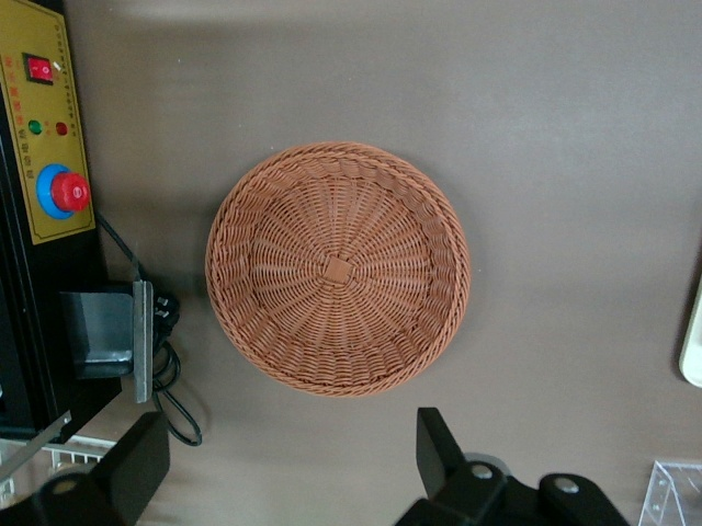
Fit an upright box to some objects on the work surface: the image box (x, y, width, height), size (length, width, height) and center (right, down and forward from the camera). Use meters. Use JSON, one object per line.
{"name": "round wicker basket", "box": [206, 142, 265, 255], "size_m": [0.281, 0.279, 0.058], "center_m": [-0.016, 0.011, 0.491]}

